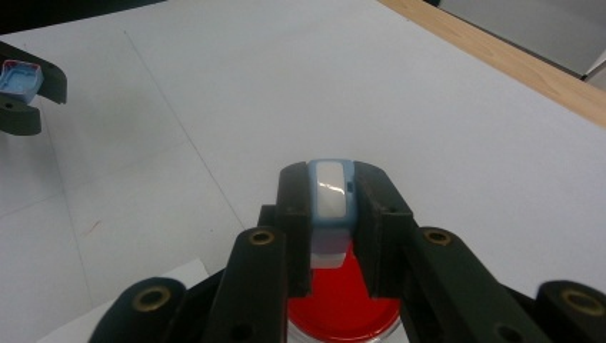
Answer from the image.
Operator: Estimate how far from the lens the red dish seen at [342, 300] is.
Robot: 160 mm
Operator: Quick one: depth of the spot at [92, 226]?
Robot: 198 mm
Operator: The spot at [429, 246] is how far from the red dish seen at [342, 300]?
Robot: 105 mm
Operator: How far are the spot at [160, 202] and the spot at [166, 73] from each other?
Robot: 148 mm
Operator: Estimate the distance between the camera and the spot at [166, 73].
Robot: 297 mm
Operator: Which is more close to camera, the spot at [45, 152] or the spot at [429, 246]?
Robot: The spot at [429, 246]
